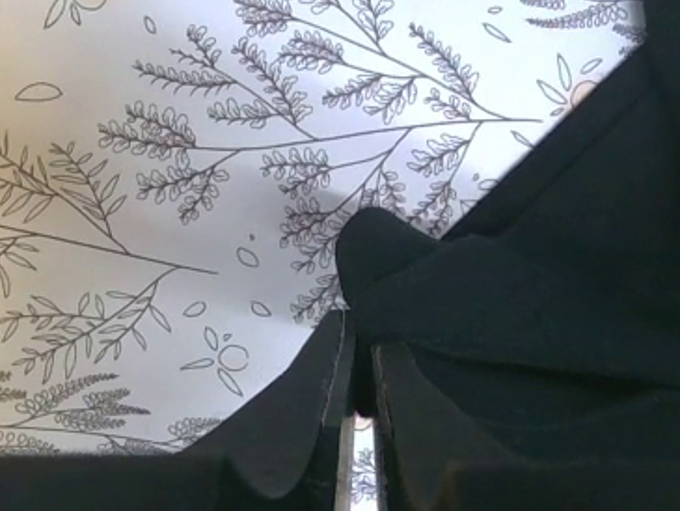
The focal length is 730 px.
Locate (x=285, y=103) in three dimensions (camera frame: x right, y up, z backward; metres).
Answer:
(-0.014, 0.041, -0.198)

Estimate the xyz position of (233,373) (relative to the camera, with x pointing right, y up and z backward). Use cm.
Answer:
(-3.0, -3.4, -21.1)

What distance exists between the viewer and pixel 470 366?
212 mm

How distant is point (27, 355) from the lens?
203mm

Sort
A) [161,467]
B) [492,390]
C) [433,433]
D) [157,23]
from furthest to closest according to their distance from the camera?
[492,390], [157,23], [433,433], [161,467]

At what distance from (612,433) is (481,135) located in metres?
0.097

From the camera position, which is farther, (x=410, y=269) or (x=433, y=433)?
(x=410, y=269)

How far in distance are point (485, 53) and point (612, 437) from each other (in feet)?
0.388

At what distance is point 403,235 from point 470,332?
0.034 meters

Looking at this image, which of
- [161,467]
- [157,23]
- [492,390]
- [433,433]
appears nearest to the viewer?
[161,467]

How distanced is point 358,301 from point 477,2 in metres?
0.089

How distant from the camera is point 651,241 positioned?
214 millimetres

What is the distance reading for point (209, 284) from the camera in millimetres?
205

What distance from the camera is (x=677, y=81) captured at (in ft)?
0.670

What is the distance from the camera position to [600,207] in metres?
0.212

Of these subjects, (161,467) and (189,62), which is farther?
(189,62)

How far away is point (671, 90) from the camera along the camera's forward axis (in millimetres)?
206

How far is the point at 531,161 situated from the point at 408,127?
37 millimetres

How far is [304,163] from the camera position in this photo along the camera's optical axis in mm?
202

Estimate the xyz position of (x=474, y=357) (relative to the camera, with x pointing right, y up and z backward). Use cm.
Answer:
(3.9, -2.9, -21.1)

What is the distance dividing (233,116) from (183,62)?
0.75 inches

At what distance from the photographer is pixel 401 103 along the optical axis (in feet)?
0.661

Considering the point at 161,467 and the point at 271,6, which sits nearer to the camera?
the point at 161,467
